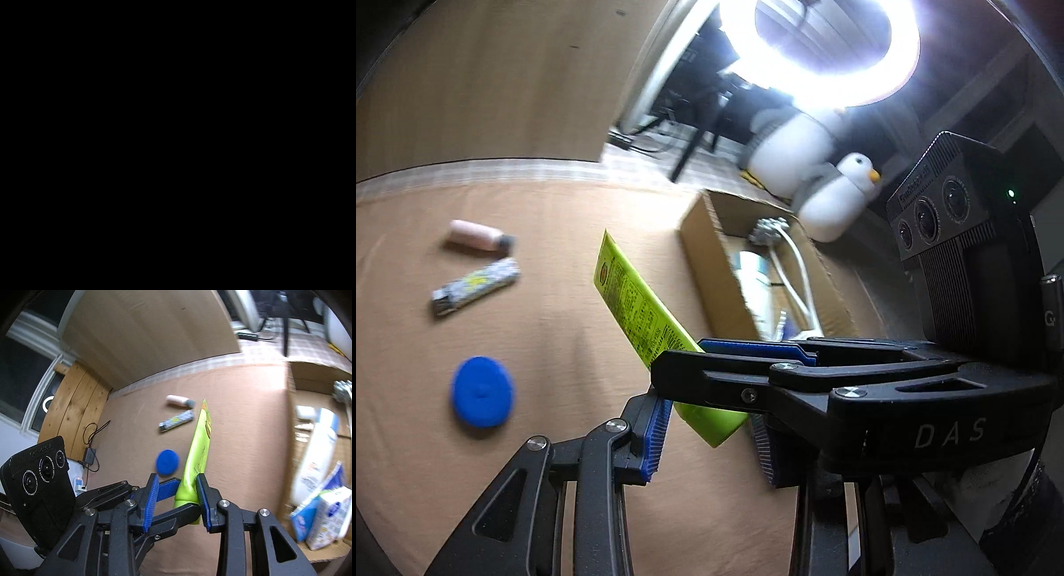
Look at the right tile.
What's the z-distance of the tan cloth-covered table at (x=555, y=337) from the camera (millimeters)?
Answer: 191 millimeters from the camera.
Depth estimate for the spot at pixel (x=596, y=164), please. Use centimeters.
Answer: Maybe 31.4 centimeters.
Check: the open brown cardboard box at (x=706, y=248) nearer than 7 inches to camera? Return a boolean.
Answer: False
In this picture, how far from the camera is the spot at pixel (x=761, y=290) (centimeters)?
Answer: Roughly 29.5 centimeters from the viewpoint.
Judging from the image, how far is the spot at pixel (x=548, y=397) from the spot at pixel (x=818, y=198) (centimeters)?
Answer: Looks like 50.5 centimeters.
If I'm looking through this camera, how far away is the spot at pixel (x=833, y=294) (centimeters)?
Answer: The depth is 34.1 centimeters.
